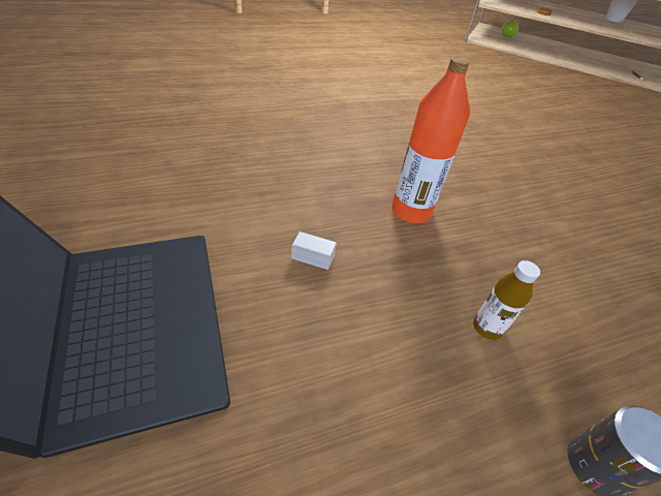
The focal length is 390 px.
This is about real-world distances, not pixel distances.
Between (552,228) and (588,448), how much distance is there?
1.616ft

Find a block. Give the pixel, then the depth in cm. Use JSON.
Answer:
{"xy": [313, 250], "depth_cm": 67.9}

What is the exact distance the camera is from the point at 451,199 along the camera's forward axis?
881 millimetres

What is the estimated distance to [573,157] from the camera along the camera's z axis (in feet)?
3.500

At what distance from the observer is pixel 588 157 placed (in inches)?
42.31

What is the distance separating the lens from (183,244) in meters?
0.694

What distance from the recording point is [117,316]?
581 millimetres

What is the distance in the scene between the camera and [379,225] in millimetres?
797

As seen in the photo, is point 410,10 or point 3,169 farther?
point 410,10

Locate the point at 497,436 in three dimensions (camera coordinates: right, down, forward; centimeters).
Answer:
(22.4, 25.4, 52.7)

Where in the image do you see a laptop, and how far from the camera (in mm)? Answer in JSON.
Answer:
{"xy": [102, 339], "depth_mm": 554}

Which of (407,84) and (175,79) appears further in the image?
(407,84)

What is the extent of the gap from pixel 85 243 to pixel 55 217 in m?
0.098

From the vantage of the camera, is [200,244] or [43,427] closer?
[43,427]

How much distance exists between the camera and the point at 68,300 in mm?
594

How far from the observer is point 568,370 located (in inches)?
23.95

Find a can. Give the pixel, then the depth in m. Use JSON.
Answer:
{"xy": [619, 453], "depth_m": 0.436}

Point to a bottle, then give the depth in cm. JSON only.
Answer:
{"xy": [506, 301], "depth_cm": 56.8}

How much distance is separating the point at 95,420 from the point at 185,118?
2.507 ft

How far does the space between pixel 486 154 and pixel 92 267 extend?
0.934 meters

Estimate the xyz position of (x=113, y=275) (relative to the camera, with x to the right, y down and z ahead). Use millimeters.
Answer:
(-351, 44, 632)
